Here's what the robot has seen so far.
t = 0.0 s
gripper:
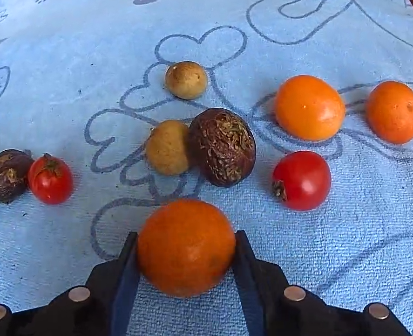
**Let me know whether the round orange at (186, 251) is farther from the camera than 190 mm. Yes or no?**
no

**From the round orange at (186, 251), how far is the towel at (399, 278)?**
I'd say 105 mm.

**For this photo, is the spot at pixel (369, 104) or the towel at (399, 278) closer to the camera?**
Closer: the towel at (399, 278)

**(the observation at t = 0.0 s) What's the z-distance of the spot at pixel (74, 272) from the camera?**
124 mm, roughly.

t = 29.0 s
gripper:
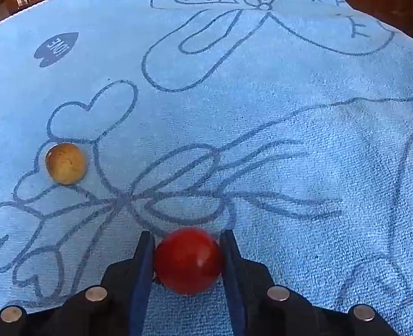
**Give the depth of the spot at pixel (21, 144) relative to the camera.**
The spot at pixel (21, 144) sits about 194 mm away.

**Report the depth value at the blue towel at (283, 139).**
I'd say 171 mm.

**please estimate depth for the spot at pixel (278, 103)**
Its depth is about 189 mm.

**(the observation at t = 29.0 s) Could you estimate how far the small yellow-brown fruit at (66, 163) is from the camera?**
About 155 mm.

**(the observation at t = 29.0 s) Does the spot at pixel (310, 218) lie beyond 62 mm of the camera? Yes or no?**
yes

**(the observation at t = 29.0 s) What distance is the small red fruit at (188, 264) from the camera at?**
Around 107 mm.

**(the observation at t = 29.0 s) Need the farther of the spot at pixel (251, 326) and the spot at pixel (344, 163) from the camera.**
It's the spot at pixel (344, 163).

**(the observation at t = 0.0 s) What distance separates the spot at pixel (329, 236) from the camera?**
I'd estimate 127 mm.

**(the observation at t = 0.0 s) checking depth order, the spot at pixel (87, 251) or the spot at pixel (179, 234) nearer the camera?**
The spot at pixel (179, 234), by the look of it.

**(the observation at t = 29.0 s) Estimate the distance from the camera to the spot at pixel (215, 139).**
177 mm or so.

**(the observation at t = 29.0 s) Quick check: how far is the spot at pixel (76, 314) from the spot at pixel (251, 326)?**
~48 mm

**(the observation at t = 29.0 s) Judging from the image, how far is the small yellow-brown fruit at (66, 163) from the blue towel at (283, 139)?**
~131 mm

